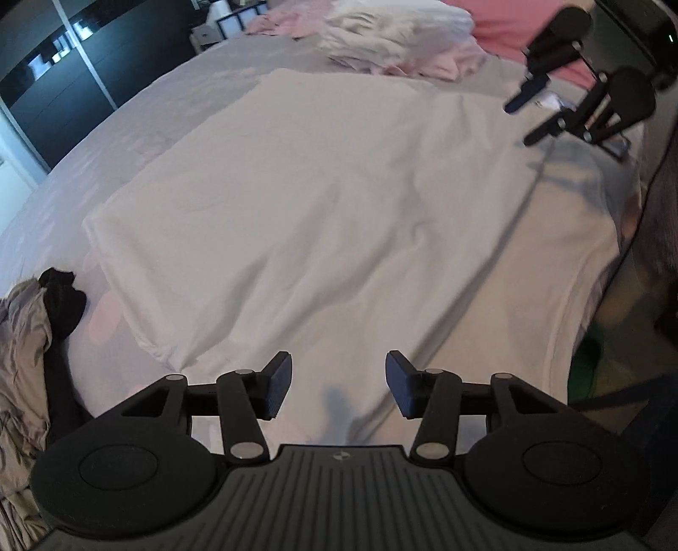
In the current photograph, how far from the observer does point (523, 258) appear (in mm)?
226

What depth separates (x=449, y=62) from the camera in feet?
1.355

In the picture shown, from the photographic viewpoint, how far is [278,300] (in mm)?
249

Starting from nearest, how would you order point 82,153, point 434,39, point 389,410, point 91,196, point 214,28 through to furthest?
point 389,410
point 434,39
point 91,196
point 82,153
point 214,28

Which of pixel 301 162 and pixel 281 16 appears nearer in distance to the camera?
pixel 301 162

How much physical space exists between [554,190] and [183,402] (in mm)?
335

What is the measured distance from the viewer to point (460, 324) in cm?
21.2

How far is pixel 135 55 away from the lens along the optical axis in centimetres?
146.7

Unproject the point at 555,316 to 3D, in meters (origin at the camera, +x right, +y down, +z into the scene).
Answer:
(0.160, 0.025, 0.196)

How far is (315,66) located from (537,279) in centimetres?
61.0

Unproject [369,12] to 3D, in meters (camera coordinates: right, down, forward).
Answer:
(0.050, -0.458, 0.389)

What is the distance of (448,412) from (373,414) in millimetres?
127

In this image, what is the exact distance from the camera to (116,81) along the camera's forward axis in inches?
58.70

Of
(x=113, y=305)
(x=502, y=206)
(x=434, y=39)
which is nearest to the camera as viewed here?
(x=502, y=206)

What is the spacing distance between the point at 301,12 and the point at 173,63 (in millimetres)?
1565

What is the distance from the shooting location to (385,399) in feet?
0.643

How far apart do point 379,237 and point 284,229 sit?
3.60 inches

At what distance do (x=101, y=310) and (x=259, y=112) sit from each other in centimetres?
39.1

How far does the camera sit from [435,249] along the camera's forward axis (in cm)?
24.8

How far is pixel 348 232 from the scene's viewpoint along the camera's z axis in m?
0.275

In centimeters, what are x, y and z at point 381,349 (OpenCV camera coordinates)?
(2.8, 4.5, 21.3)

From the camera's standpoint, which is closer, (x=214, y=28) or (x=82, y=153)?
(x=82, y=153)

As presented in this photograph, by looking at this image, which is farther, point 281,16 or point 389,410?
point 281,16
